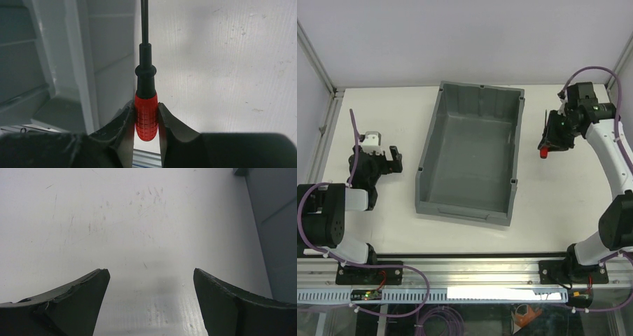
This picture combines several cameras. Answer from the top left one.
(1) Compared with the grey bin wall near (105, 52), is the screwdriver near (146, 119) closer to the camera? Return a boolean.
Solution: true
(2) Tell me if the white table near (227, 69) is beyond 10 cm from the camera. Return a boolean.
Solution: true
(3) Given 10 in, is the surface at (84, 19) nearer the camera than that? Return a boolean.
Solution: true
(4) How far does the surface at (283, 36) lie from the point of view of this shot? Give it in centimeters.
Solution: Approximately 22.5 cm.
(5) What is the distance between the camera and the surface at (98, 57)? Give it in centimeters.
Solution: That's 18.9 cm.
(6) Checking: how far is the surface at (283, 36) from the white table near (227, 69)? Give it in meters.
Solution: I'd say 0.088 m.
